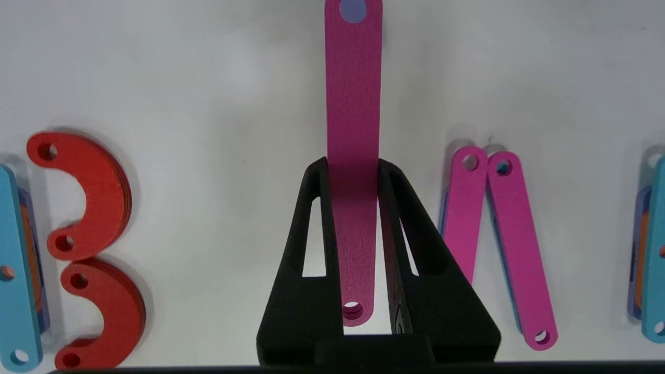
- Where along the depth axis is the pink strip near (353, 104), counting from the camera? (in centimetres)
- It's 11.4cm away.
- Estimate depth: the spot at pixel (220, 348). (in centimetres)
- 20.6cm or so.
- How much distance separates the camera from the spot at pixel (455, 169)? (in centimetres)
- That's 18.4cm.
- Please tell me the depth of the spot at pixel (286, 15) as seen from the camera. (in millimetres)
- Somewhere near 178mm.
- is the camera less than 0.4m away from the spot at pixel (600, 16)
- yes
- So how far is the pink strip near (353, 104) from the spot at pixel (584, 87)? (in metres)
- They're about 0.164m apart.
